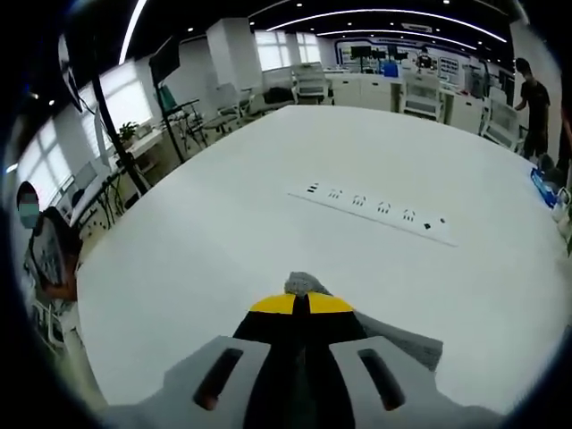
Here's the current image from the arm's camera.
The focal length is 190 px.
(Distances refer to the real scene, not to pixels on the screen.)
the point at [224, 82] → the point at [222, 172] length - 405.3 centimetres
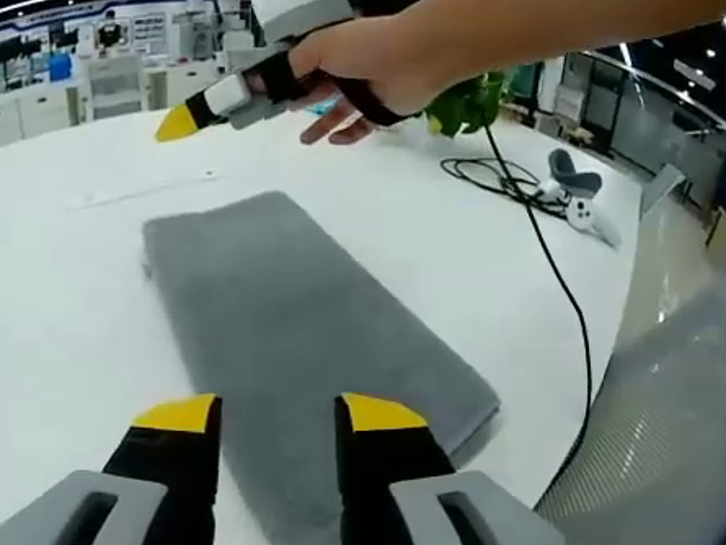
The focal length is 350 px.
the point at [495, 447] → the point at [190, 421] length - 22.6 centimetres
